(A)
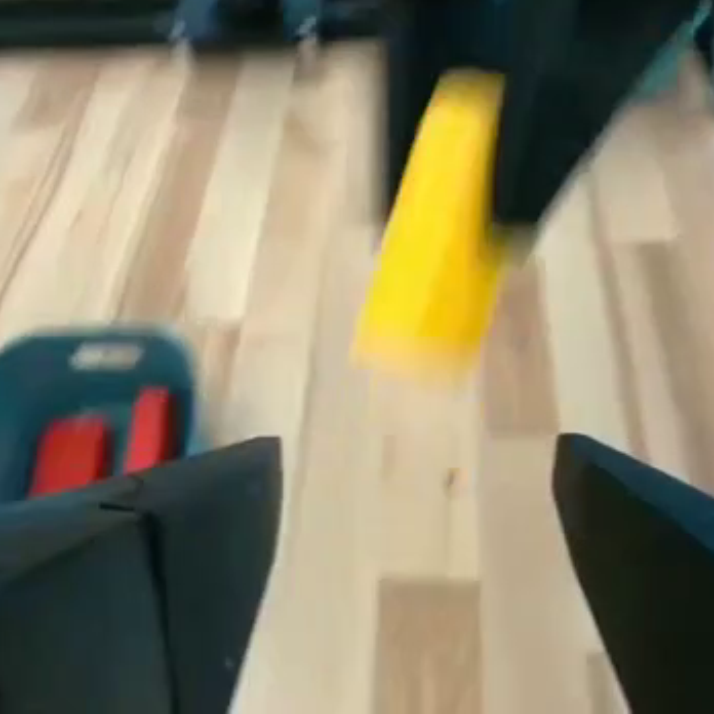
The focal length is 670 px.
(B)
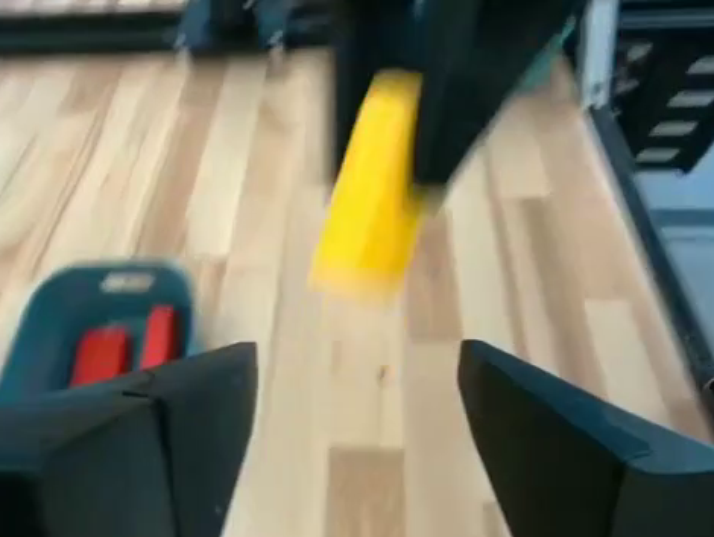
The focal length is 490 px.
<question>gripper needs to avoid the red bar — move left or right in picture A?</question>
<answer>right</answer>
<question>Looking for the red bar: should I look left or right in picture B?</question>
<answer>left</answer>
